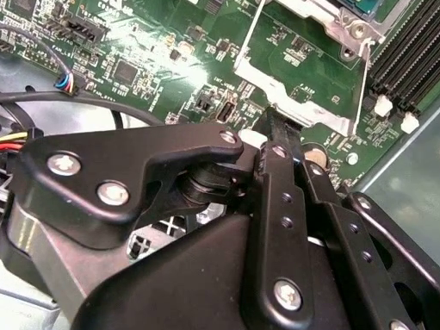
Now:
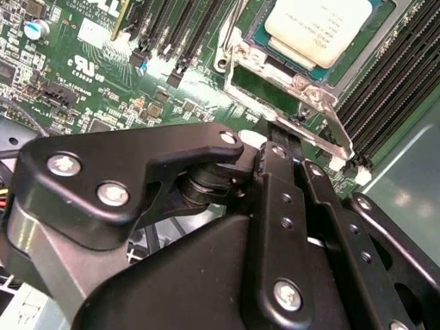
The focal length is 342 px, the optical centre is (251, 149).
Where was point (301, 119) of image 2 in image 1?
[343, 61]
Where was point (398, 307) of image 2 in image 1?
on the gripper
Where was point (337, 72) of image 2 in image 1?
[386, 6]
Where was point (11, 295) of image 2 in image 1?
hidden
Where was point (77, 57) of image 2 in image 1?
out of view
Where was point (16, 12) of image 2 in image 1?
out of view
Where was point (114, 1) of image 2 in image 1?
out of view
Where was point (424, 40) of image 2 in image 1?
out of view
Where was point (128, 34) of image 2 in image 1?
out of view
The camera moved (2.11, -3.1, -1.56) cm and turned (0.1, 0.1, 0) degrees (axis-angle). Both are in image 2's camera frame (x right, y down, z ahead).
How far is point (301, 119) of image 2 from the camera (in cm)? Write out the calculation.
Same point in image 1: (343, 61)
Lens distortion: small
Without the rotation = (343, 61) rotated by (-0.1, -0.1, 0) degrees = (342, 62)
Parallax in y = 62 − 119 = -57 px
Pixels from centre = 62 − 149 = -87 px
Depth = (focal length × move down − pixels from centre × move ahead) / parallax = (342 × (-3.1) − (-87) × (-1.56)) / (-57) = (-1060.2 − 135.72) / (-57) = -1195.92 / (-57) = 21.0 cm
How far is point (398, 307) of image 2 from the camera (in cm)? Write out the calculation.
Same point in image 1: it moves with the camera, so can't triangulate
Estimated depth ≈ 7.2 cm
